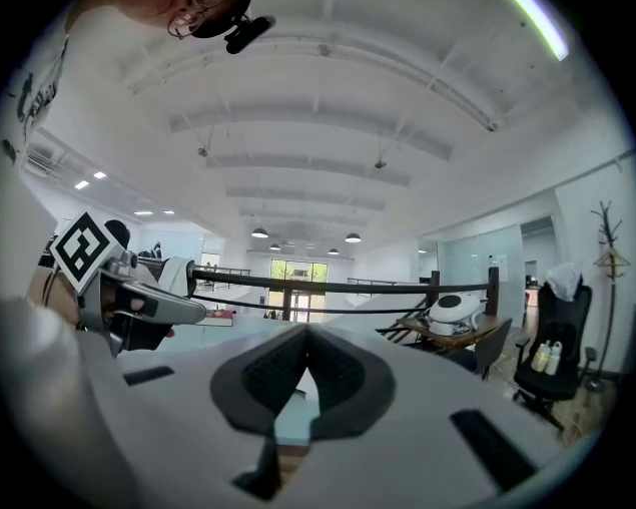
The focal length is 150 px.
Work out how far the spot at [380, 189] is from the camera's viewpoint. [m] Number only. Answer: 4.24
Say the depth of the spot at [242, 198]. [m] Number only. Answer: 4.76
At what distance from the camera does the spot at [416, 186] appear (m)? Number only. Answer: 3.59
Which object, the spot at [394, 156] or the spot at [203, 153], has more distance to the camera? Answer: spot at [394, 156]
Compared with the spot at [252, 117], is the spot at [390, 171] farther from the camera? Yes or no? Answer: yes
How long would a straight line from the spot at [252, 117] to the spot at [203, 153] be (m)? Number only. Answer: 1.02
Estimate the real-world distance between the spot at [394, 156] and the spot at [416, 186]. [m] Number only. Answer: 1.27
